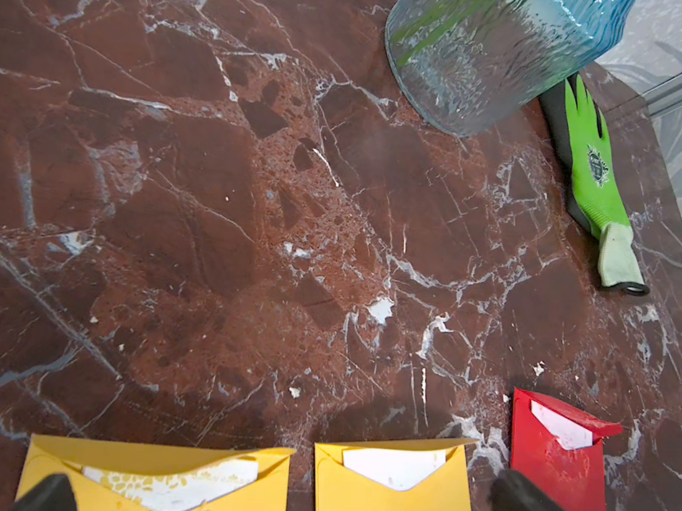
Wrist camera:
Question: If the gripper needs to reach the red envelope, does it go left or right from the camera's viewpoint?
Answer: right

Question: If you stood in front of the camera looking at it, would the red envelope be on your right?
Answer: no

